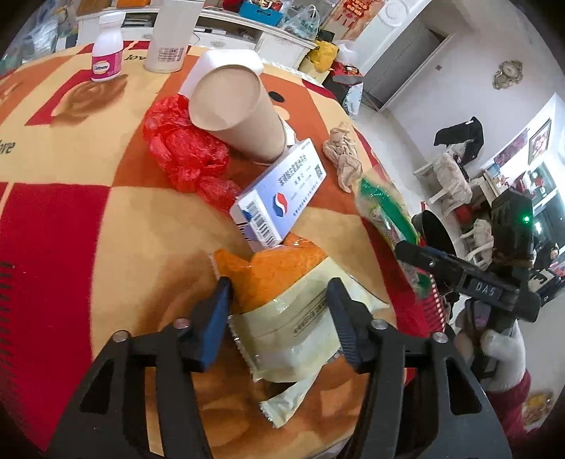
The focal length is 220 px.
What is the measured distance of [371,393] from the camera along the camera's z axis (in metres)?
0.044

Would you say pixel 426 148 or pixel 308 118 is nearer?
pixel 308 118

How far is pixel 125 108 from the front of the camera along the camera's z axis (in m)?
0.167

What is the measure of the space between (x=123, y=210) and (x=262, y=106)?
12.1 centimetres

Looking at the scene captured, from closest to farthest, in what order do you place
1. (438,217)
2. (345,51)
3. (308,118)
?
(308,118)
(345,51)
(438,217)

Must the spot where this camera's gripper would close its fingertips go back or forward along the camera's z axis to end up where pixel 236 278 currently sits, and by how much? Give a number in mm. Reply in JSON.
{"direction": "back", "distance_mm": 22}

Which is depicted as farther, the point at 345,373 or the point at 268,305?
the point at 345,373

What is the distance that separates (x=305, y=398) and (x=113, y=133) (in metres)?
0.278

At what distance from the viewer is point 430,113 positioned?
2108 mm

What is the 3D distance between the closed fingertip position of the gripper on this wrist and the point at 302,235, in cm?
6.9

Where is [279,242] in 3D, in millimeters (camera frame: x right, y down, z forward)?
(0, 8, 152)

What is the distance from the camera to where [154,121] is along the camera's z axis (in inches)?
4.88

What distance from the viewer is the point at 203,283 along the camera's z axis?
0.439ft

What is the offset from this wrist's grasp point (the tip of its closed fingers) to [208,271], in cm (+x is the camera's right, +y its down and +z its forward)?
(-4.8, -0.8, 0.9)

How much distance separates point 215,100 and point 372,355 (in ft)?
0.537

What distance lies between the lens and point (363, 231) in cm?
23.3

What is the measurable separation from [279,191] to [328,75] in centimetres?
191.1

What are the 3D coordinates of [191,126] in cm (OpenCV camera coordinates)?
(-6.2, -7.4, 13.2)

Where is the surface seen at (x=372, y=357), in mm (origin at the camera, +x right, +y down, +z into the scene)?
(32, 44, 61)

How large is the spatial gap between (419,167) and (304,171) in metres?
2.824

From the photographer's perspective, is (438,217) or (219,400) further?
(438,217)

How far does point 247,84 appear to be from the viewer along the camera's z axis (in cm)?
11.8

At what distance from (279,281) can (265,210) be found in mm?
55

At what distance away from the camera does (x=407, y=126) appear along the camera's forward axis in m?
2.488

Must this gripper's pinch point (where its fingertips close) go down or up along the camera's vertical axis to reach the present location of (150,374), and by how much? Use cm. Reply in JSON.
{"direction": "down", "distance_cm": 4.8}

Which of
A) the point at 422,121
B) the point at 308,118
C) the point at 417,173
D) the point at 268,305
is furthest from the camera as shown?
the point at 422,121

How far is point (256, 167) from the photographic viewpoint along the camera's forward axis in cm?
20.3
